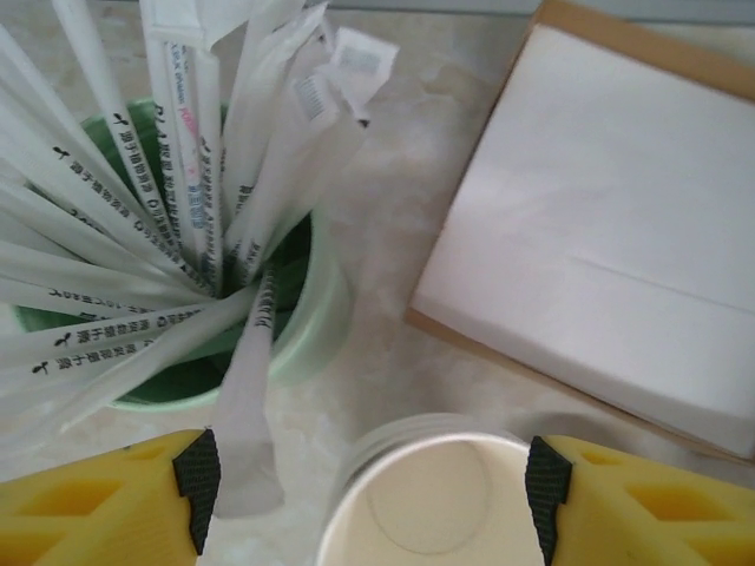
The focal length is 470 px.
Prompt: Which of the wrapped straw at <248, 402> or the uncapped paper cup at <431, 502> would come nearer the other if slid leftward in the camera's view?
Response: the uncapped paper cup

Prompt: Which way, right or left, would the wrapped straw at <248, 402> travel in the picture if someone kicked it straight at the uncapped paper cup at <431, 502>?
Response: right

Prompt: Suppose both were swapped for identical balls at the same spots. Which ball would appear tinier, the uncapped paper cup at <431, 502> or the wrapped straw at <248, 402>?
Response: the uncapped paper cup

